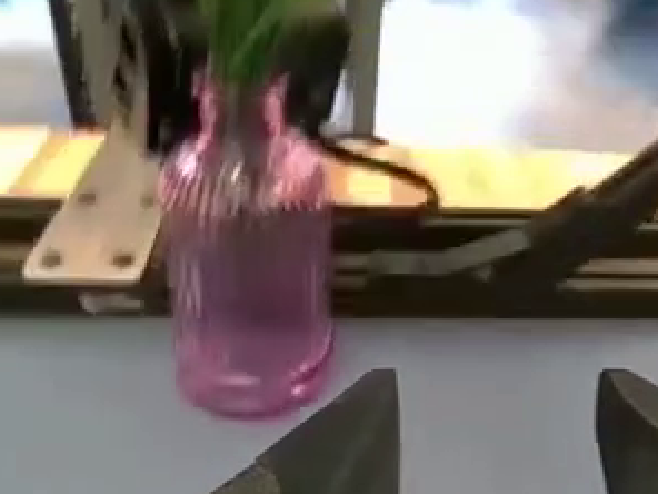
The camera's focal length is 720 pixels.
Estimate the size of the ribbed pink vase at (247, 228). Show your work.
True size ≈ 12.5 cm
Endpoints: (239, 89), (258, 414)
Size in the image = √((258 − 239)² + (414 − 89)²) = 326 px
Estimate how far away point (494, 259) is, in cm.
34.0
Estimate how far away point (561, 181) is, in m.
0.461
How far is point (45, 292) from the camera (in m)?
0.316
